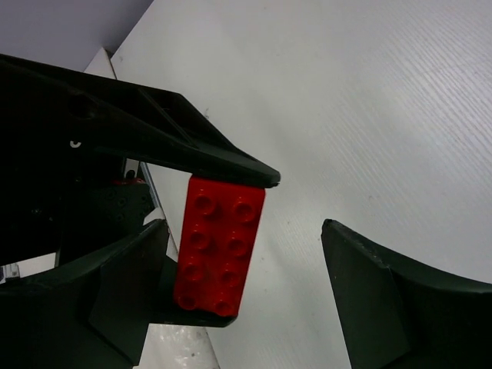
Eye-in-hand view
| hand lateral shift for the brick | left by 0.010 m |
